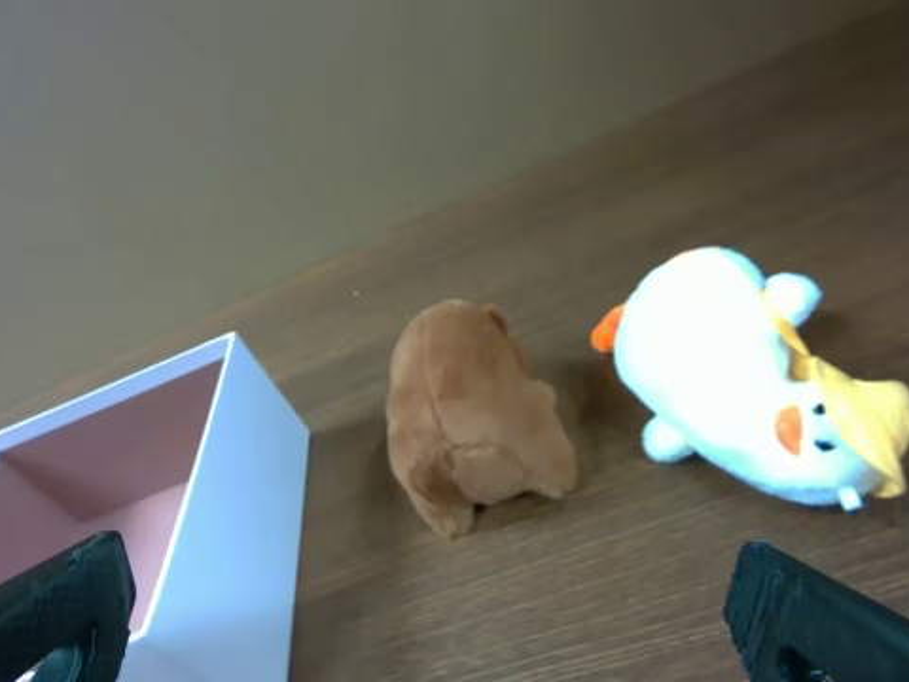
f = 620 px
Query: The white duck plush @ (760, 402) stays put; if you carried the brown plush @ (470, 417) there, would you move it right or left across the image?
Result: Right
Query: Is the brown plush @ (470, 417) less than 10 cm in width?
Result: Yep
